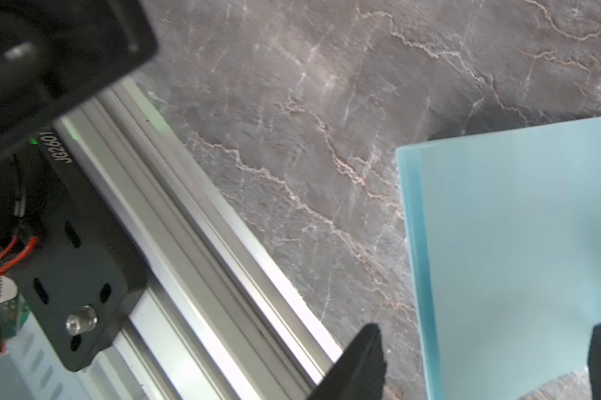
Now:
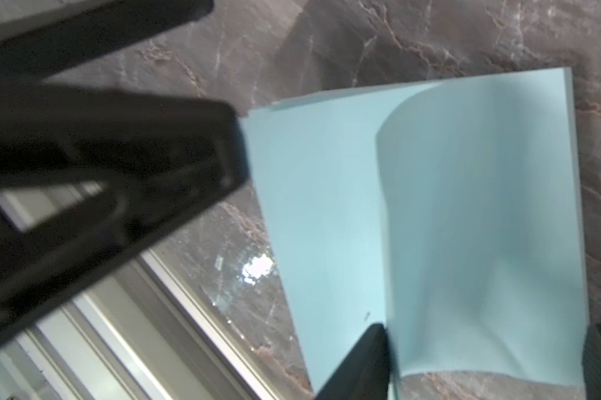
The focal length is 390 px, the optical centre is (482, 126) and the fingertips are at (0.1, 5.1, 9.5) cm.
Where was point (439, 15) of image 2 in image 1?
[536, 84]
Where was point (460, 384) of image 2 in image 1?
[543, 391]
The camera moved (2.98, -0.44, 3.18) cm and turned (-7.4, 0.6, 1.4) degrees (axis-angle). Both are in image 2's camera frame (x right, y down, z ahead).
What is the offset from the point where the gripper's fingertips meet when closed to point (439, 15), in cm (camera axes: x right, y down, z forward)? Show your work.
Same point in image 1: (536, 84)
Lens distortion: small
Without the rotation = (536, 84) rotated by (7.4, -0.6, -1.4) degrees = (531, 31)
Parallax in x = 531 - 439 = 92 px
Pixels from centre = 531 - 482 = 49 px
Depth = (focal length * move right - pixels from centre * move ahead) / parallax = (390 * 2.98 - 49 * 3.18) / 92 = (1162.2 - 155.82) / 92 = 1006.38 / 92 = 10.9 cm
Right of the camera: about -1.2 cm
Down from the camera: about -2.9 cm
From the fingertips = (right, down, depth) - fingertips = (-1.2, -2.9, 10.9) - (0.1, 5.1, 9.5) = (-1.3, -8.0, 1.4) cm
Between the fingers? no
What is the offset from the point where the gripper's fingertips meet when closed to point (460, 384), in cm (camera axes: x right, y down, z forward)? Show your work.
Same point in image 1: (543, 391)
Lens distortion: small
Without the rotation = (543, 391) rotated by (7.4, -0.6, -1.4) degrees = (540, 321)
Parallax in x = 540 - 460 = 80 px
Pixels from centre = 540 - 482 = 58 px
Depth = (focal length * move right - pixels from centre * move ahead) / parallax = (390 * 2.98 - 58 * 3.18) / 80 = (1162.2 - 184.44) / 80 = 977.76 / 80 = 12.2 cm
Right of the camera: about -0.7 cm
Down from the camera: about 7.6 cm
From the fingertips = (right, down, depth) - fingertips = (-0.7, 7.6, 12.2) - (0.1, 5.1, 9.5) = (-0.8, 2.5, 2.7) cm
Between the fingers? no
